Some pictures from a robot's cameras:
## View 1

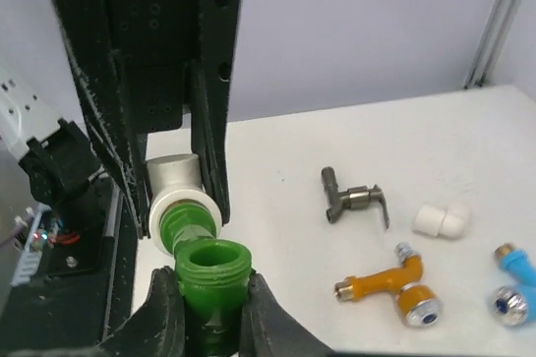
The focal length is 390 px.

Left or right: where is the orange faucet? right
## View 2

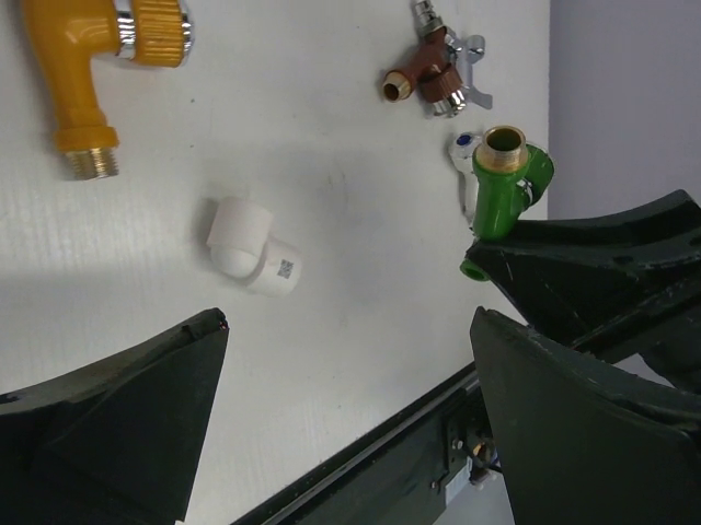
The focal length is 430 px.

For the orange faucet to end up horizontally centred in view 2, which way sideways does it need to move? right
